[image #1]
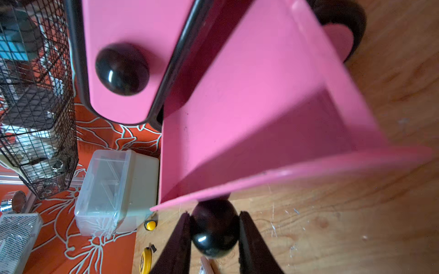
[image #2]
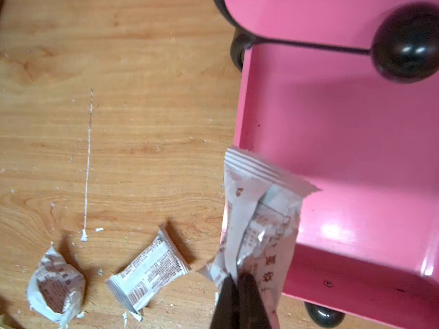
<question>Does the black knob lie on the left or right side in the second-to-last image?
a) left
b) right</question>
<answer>a</answer>
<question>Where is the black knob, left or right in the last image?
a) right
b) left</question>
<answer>a</answer>
